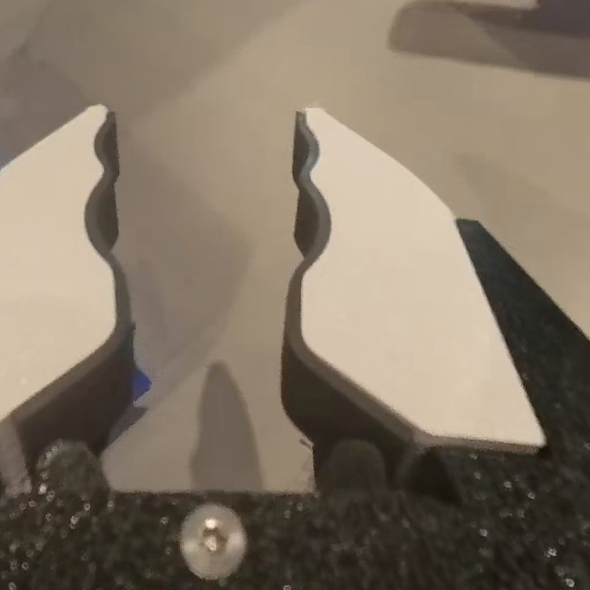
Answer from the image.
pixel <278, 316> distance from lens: 28 cm
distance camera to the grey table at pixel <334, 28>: 35 cm
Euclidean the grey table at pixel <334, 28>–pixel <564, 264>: 20 cm
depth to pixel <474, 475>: 7 cm
